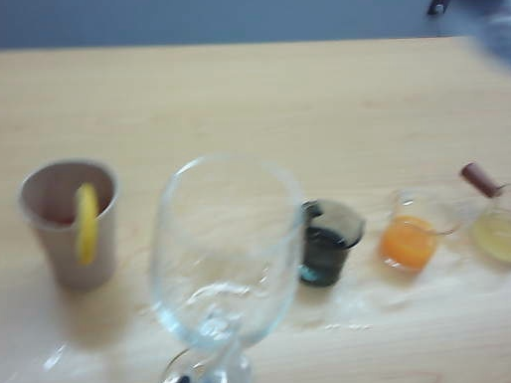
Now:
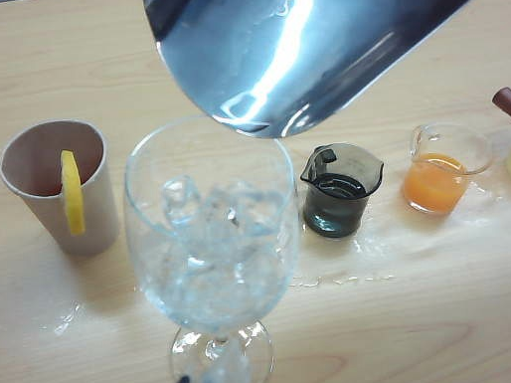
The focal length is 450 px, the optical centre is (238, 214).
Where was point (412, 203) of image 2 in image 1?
[387, 260]
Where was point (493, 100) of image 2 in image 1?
[461, 173]
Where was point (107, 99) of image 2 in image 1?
[110, 147]
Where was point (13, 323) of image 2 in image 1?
[6, 352]
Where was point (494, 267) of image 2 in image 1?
[461, 322]
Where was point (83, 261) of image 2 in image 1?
[78, 295]
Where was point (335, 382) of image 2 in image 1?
out of view
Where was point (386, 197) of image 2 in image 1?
[364, 253]
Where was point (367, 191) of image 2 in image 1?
[348, 244]
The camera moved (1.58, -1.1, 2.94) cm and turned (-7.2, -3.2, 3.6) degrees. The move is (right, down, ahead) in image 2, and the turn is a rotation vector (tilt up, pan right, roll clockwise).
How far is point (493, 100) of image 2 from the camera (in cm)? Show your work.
Same point in image 1: (461, 173)
Lens distortion: small
With the camera's turn undone = (461, 173) rotated by (7.2, 3.2, -3.6) degrees = (494, 97)
Parallax in y = 97 − 100 = -3 px, too small to triangulate
Depth ≈ 44.7 cm
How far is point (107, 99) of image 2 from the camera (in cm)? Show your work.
Same point in image 1: (110, 147)
Lens distortion: small
With the camera's turn undone = (110, 147) rotated by (7.2, 3.2, -3.6) degrees = (128, 97)
Parallax in x = 128 − 107 = 21 px
Pixels from centre = 128 − 238 = -110 px
Depth = (focal length × move right − pixels from centre × move ahead) ÷ parallax = (450 × 1.58 − (-110) × 2.94) ÷ 21 = (711 − (-323.4)) ÷ 21 = 1034.4 ÷ 21 = 49.3 cm
